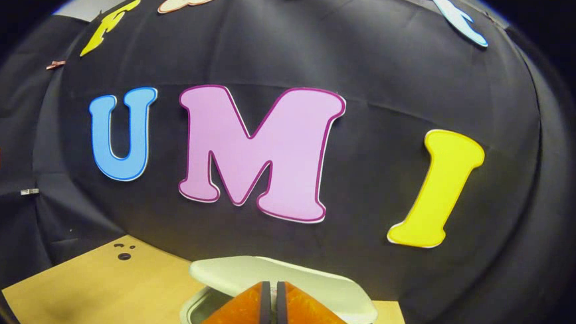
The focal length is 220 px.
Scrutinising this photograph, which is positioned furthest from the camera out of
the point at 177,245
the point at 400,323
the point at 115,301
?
the point at 177,245

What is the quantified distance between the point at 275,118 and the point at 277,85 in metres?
0.08

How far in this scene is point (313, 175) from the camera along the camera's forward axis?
0.40m

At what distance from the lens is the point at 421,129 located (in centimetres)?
34.6

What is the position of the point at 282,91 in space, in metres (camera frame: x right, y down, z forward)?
(-0.008, -0.153, 0.387)

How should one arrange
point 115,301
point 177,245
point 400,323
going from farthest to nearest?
point 177,245
point 400,323
point 115,301

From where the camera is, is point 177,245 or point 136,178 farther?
point 177,245

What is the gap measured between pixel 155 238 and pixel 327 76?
74.0 cm

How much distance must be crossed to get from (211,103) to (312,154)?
0.24 meters

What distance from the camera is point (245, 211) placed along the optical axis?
0.45 metres

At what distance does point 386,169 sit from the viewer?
377 mm

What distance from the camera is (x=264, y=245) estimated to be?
47.0 centimetres

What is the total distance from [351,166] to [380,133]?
9.1cm

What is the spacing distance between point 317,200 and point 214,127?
272 millimetres

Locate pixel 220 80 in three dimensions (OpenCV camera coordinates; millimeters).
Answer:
(-135, -202, 405)

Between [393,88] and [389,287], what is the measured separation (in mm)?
557

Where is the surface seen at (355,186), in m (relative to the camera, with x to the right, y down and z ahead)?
(0.130, 0.051, 0.395)

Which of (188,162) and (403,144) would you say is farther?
(188,162)

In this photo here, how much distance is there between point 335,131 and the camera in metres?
0.38

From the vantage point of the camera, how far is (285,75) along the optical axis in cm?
38.2

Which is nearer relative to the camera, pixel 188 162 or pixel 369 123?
pixel 369 123

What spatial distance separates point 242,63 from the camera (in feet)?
1.29

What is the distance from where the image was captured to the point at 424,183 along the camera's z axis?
0.36 m
